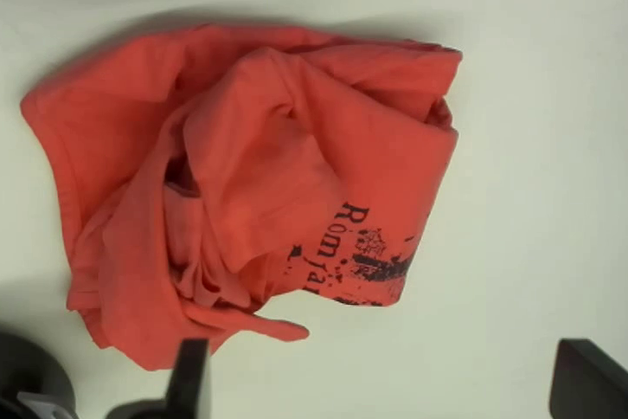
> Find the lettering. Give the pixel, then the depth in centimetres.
<332, 243>, 40.2 cm
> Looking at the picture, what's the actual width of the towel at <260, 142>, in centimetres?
That'd be about 23.4 cm.
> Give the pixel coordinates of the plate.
I don't see the plate anywhere in the frame.
